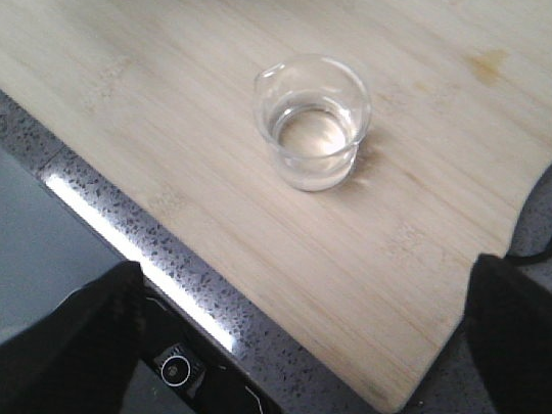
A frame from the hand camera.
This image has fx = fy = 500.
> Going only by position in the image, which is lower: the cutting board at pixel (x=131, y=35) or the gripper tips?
The gripper tips are lower in the image.
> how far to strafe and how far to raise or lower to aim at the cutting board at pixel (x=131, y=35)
Before approaching the cutting board, the arm must first move 101 mm left and 36 mm up.
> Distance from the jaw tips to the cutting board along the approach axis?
Moving straight along its axis, the tool tip reaches the level of the cutting board after 195 mm.
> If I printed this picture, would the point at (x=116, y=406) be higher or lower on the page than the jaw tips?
In the picture, the point at (x=116, y=406) appears lower than the jaw tips.
